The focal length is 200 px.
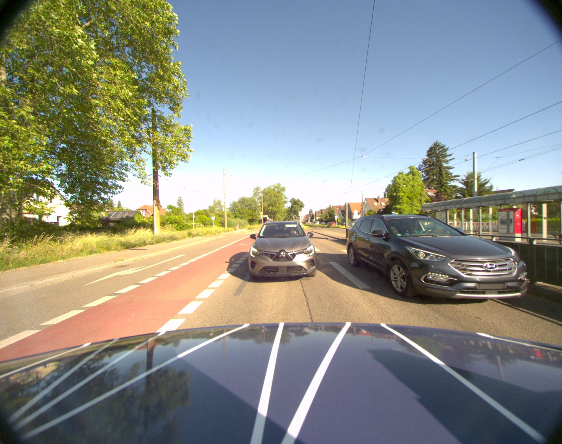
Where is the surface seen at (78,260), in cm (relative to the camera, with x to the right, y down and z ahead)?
(-902, 159, 875)

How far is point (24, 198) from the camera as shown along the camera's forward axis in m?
7.90

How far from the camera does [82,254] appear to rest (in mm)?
9356

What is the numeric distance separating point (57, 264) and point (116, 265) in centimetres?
224

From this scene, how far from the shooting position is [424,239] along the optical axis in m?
5.18

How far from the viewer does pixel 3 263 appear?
6521 mm

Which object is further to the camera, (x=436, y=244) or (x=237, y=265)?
(x=237, y=265)

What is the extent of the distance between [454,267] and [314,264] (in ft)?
8.74

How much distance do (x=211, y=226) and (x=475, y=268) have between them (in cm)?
3598

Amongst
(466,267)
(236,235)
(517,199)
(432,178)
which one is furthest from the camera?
(432,178)

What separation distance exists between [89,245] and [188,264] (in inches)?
247

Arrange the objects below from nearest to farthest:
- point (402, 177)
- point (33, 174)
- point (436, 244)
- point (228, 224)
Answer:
point (436, 244)
point (33, 174)
point (228, 224)
point (402, 177)

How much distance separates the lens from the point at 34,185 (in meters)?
8.29

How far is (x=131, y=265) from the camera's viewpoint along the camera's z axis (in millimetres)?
8587

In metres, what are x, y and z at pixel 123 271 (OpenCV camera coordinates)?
(-5.98, 1.78, 7.47)

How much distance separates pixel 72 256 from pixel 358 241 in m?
11.6

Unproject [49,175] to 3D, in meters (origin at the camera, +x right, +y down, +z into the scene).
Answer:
(-9.24, -1.92, 7.83)

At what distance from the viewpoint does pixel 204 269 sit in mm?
7327

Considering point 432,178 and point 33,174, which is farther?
point 432,178

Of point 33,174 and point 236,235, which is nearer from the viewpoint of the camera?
point 33,174

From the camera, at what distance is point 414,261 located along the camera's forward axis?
3.52 m

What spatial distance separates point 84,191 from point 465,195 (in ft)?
213

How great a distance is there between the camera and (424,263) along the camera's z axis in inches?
138
